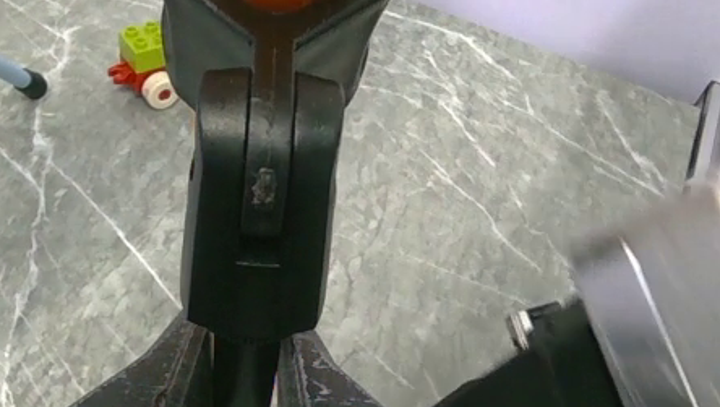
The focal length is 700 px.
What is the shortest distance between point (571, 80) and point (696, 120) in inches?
4.42

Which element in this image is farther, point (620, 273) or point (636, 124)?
point (636, 124)

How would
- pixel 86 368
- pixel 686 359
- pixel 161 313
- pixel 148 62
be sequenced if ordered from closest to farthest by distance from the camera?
pixel 686 359
pixel 86 368
pixel 161 313
pixel 148 62

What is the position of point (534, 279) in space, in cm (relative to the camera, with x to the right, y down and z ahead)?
(11.6, 5.2, 48.6)

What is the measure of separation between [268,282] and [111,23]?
1.870 ft

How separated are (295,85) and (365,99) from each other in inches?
19.65

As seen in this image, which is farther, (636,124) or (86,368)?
(636,124)

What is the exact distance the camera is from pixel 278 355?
0.11 meters

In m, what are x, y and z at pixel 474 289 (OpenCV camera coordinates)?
(0.074, 0.057, 0.470)

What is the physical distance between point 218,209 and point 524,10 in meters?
0.68

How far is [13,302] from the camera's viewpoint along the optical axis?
39.3 cm

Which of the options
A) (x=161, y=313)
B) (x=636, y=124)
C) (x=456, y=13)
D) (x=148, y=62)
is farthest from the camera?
(x=456, y=13)

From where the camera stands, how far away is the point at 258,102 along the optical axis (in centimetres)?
9.2

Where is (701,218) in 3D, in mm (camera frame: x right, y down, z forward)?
(40, 2, 87)

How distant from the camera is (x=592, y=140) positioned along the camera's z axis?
608 mm

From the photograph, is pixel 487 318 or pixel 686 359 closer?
pixel 686 359

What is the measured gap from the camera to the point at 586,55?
28.50 inches

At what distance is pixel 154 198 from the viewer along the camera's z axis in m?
0.47

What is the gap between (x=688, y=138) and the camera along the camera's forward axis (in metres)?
0.64

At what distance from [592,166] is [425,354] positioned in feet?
0.81

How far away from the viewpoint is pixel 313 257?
9.9 cm

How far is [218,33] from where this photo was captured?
101 mm
